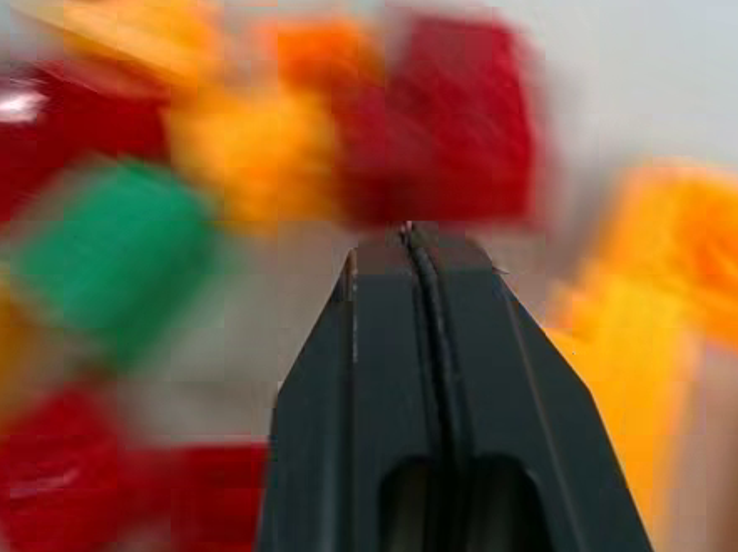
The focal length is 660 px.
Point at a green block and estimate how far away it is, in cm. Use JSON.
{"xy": [116, 263], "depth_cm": 13.7}
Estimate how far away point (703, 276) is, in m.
0.133
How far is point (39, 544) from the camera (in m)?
0.117
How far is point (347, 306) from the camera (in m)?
0.070
